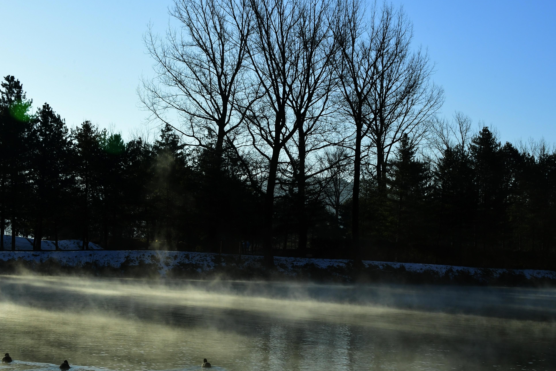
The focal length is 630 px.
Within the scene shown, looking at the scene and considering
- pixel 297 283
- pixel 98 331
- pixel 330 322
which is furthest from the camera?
pixel 297 283

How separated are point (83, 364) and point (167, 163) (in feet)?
105

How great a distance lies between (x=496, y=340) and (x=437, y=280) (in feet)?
66.8

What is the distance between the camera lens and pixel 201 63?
34350 millimetres

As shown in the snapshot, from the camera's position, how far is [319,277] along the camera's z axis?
2978cm

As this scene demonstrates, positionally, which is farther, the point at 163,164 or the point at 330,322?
the point at 163,164

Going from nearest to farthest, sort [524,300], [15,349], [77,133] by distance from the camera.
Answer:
[15,349], [524,300], [77,133]

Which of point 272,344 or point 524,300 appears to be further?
point 524,300

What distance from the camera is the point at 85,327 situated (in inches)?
452

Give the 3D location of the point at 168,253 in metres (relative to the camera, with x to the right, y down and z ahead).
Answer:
(-5.25, 3.29, 30.37)

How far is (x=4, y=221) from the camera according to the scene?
41809 millimetres

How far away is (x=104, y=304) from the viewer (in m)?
15.7

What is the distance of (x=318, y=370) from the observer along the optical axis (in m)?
8.25

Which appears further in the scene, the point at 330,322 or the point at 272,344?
the point at 330,322

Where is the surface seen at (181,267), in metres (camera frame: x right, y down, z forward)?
(-4.45, 3.81, 29.23)

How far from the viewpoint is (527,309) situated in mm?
18377

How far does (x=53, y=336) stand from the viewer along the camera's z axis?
408 inches

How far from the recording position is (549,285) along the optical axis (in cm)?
3450

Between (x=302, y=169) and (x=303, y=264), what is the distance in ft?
19.1

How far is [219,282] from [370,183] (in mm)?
26150

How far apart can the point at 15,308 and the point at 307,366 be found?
28.3 feet

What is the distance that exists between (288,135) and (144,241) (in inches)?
1037

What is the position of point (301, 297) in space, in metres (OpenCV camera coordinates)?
(0.76, 3.61, 20.15)
